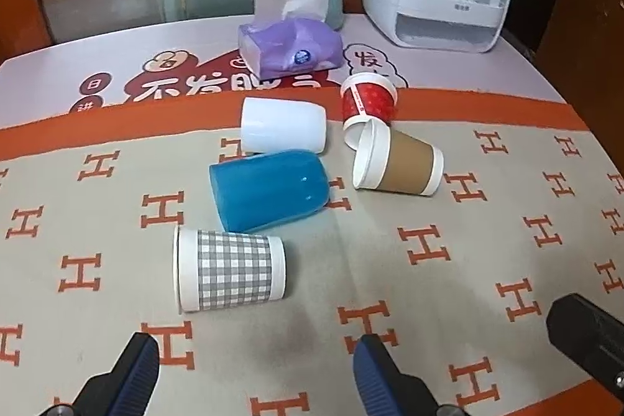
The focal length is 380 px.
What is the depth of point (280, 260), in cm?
30.7
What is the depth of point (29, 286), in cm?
35.4
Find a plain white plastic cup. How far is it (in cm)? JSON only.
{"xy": [283, 124], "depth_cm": 40.5}
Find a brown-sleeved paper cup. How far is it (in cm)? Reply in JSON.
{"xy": [399, 163], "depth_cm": 36.7}
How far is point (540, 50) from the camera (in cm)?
175.4
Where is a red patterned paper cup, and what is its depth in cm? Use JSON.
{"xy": [367, 101], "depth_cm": 41.5}
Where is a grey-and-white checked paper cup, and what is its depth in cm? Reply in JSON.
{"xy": [228, 268], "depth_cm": 29.7}
